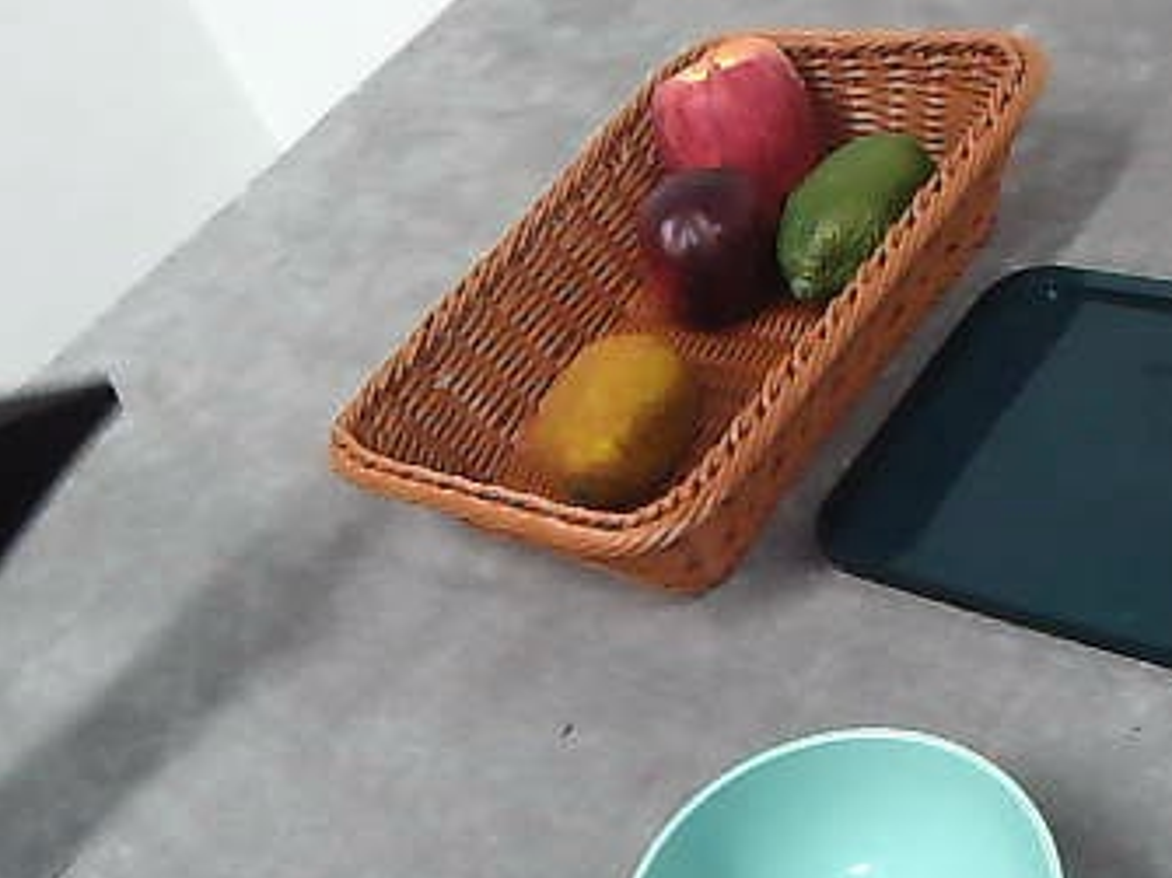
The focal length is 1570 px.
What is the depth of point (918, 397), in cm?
60.9
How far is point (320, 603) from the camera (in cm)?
66.1
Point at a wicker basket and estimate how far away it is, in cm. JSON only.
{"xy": [428, 435], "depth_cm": 65.3}
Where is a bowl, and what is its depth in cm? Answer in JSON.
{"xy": [886, 858], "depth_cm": 46.1}
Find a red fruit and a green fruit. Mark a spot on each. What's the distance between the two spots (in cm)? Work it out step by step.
Red fruit: pixel (739, 106), depth ~ 66.7 cm
Green fruit: pixel (841, 211), depth ~ 61.4 cm
Offset in the image plane ~ 6.9 cm
Depth offset = 66.7 - 61.4 = 5.3 cm
Straight-line distance = sqrt(offset in the image plane**2 + depth offset**2) = sqrt(6.9**2 + 5.3**2) = 8.7 cm
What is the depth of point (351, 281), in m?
0.83
